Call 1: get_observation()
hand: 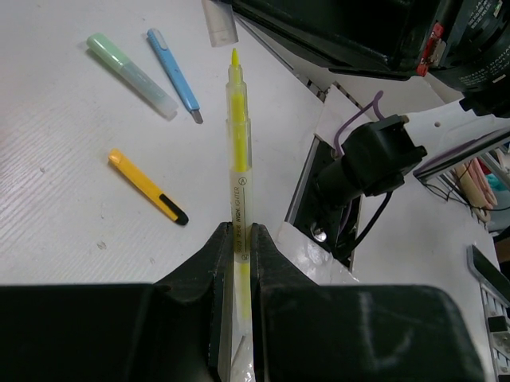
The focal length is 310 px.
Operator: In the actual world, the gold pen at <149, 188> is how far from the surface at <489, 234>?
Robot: Roughly 91.9 cm in a straight line.
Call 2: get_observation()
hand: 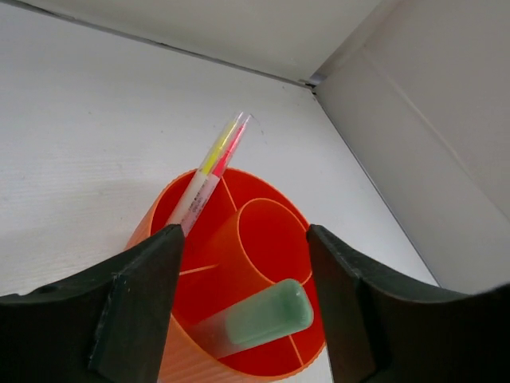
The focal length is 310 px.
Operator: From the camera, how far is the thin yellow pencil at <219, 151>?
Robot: It's about 22.4 cm away.
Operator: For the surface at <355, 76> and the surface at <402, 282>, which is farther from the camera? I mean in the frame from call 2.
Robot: The surface at <355, 76>.
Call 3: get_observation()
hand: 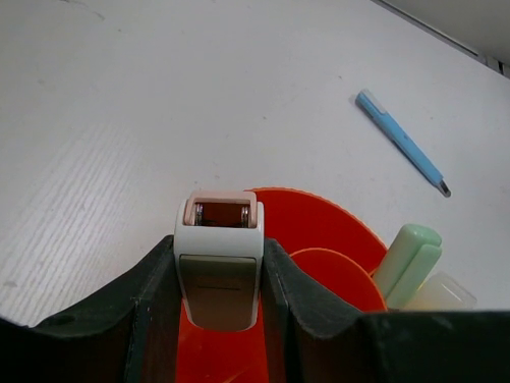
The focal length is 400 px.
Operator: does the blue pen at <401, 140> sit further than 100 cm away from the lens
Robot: Nope
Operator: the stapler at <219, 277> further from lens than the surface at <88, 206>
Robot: Nope
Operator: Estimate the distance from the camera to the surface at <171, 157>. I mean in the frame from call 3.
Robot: 31.7 cm.
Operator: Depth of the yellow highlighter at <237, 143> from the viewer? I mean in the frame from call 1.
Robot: Estimated at 12.7 cm.
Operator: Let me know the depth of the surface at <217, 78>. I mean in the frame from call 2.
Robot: Estimated at 50.1 cm.
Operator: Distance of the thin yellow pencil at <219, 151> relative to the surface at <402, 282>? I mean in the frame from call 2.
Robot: 16.9 cm or so.
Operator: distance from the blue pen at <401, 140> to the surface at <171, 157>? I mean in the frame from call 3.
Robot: approx 24.3 cm
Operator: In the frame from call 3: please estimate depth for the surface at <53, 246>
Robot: The camera is 25.1 cm from the surface at <53, 246>.
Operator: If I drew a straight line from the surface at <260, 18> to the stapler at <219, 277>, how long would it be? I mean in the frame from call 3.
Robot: My estimate is 38.4 cm.
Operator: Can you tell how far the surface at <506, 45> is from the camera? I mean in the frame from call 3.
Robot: Roughly 64.3 cm from the viewpoint.
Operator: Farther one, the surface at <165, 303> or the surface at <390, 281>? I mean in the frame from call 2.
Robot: It would be the surface at <165, 303>.
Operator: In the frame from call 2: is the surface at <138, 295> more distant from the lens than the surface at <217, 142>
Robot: Nope
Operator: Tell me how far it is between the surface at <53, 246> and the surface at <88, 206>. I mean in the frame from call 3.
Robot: 3.6 cm or so.
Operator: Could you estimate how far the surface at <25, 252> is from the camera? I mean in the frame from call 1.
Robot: It's about 23.6 cm away.
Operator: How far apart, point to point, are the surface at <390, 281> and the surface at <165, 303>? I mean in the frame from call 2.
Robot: Somewhere around 8.5 cm.
